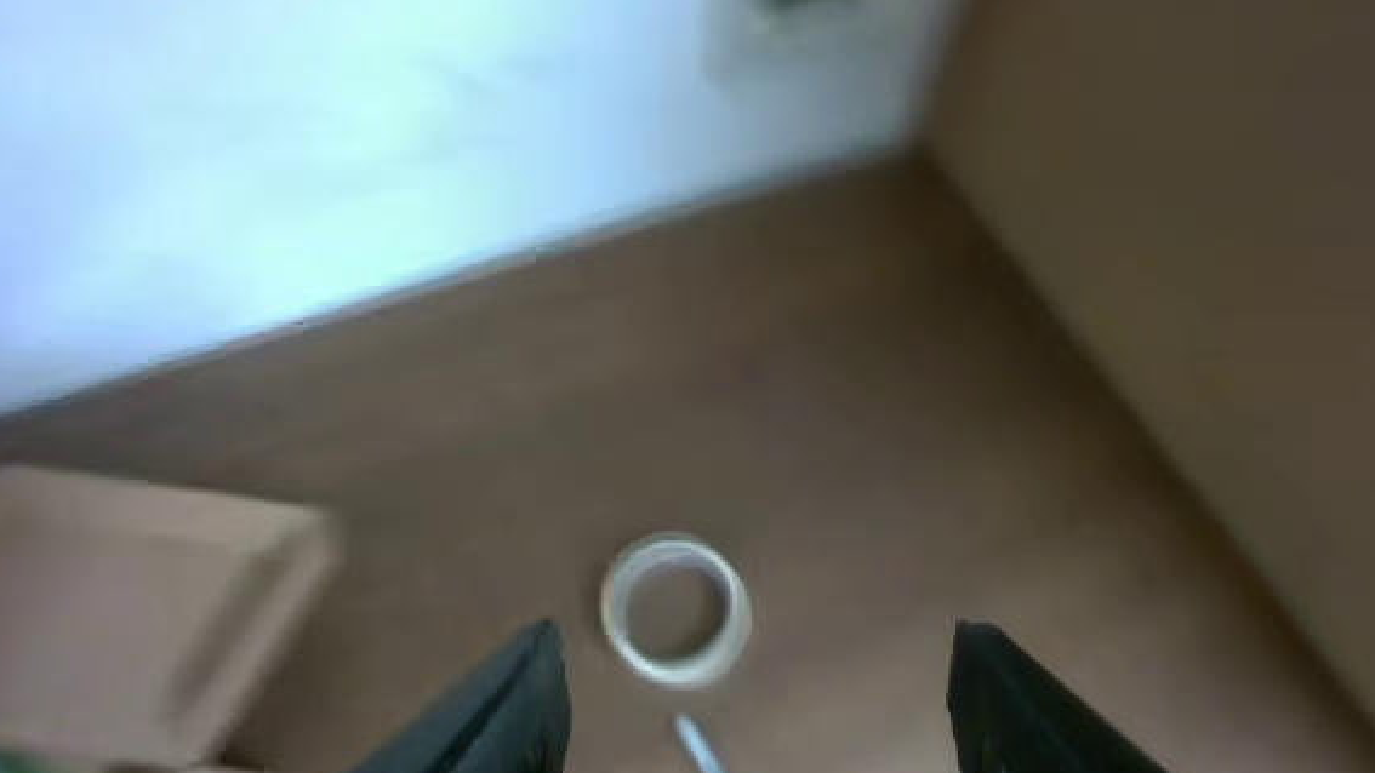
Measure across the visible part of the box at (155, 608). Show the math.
Real size: about 15.6 cm
Endpoints: (136, 763), (171, 487)
Apparent size = sqrt((171 - 136)^2 + (763 - 487)^2) = 278 px
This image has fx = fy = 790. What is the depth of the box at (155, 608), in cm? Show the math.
Distance from the camera = focal length * real size / apparent size = 790 * 15.6 / 278 = 44.3 cm
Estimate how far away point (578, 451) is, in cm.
59.6
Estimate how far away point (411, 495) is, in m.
0.565
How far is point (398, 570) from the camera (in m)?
0.538
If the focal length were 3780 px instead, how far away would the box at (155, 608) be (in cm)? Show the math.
Distance from the camera = focal length * real size / apparent size = 3780 * 15.6 / 278 = 212.1 cm
